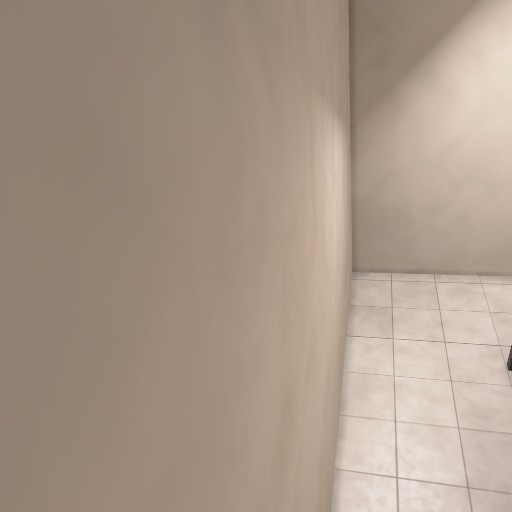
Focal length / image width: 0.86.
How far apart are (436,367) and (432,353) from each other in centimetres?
11.6

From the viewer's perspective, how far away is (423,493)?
2.100 m

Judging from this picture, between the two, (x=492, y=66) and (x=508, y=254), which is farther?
(x=508, y=254)

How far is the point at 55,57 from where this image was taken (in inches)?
10.02

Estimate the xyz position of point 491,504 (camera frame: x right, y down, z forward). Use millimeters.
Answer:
(1067, 1126, 2022)

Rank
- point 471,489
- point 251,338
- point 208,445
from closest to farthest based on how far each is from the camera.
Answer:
point 208,445 → point 251,338 → point 471,489

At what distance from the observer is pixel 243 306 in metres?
0.630

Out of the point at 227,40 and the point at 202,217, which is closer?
the point at 202,217

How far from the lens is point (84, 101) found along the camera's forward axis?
11.04 inches

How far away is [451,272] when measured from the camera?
11.201ft

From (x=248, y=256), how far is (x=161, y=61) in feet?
1.067

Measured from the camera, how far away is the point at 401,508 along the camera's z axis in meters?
2.057

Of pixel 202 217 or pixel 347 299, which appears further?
pixel 347 299

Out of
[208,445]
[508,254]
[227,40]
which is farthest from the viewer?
[508,254]

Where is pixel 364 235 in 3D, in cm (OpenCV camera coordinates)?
(82.8, -15.7, 340.6)

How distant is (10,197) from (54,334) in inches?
3.24

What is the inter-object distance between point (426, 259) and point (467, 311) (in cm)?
50.9

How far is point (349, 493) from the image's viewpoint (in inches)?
84.42

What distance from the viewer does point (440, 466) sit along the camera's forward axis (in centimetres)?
219.7

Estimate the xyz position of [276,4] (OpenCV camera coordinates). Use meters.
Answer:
(0.036, -0.447, 0.793)

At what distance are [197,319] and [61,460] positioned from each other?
0.215 metres

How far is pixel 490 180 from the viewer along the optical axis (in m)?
2.961

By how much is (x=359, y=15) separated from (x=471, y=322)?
2.063 meters
